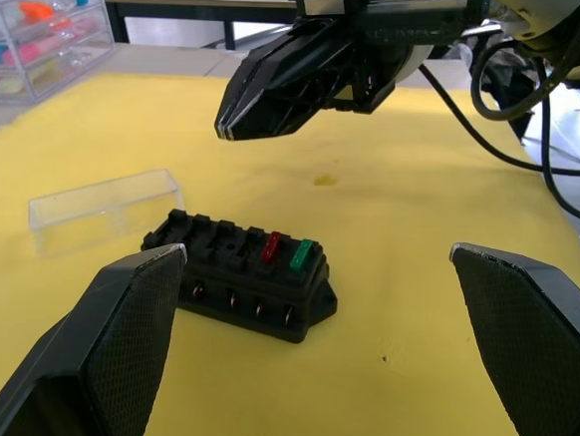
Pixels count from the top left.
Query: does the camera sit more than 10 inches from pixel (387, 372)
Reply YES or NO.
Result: NO
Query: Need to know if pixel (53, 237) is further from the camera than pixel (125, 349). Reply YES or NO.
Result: YES
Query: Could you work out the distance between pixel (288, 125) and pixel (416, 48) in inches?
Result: 2.6 inches
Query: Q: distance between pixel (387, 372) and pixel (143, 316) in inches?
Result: 4.8 inches
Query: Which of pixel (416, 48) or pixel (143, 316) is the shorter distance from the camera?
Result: Pixel (143, 316)
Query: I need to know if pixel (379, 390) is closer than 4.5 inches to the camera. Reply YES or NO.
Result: NO
